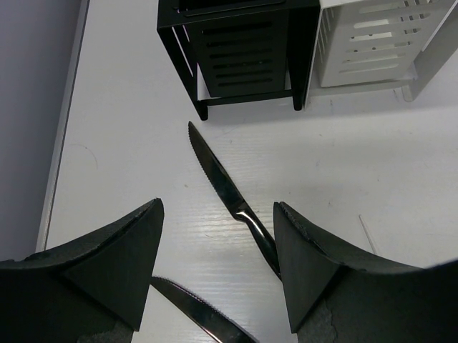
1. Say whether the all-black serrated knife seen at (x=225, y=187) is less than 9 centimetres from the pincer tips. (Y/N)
N.
